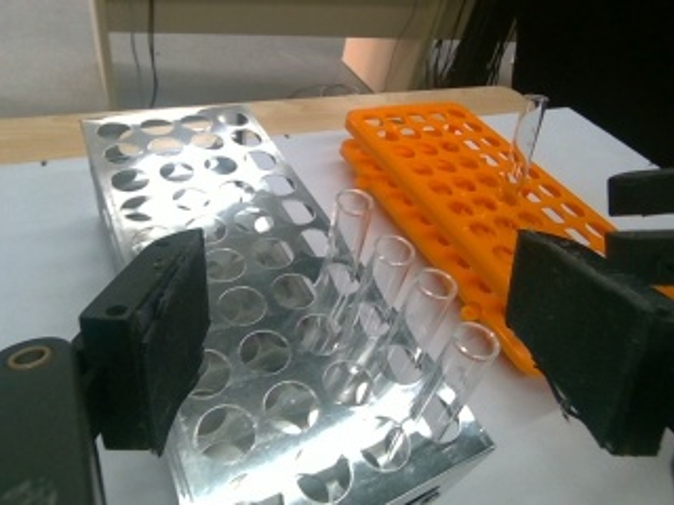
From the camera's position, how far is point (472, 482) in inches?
8.89

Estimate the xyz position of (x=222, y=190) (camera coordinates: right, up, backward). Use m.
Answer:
(-0.058, 0.032, -0.228)

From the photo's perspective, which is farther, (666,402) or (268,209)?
(268,209)

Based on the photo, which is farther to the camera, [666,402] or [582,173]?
[582,173]

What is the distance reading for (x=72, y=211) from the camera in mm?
295

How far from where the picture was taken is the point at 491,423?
0.251m

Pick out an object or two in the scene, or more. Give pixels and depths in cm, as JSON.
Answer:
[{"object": "orange rack", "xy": [453, 175], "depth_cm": 33.3}]

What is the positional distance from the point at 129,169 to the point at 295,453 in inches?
6.46

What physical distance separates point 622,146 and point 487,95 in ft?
0.572

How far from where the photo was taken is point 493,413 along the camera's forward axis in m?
0.257

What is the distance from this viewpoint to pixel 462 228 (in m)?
0.289

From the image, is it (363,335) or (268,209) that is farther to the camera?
(268,209)

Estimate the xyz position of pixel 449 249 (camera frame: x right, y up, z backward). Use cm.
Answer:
(7.4, 0.2, -30.8)

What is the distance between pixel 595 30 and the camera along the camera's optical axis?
1.190m

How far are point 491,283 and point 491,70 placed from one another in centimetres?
146.0

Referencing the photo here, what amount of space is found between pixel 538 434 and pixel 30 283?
296 mm

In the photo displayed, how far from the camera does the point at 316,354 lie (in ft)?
0.564

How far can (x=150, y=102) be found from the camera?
164.7cm
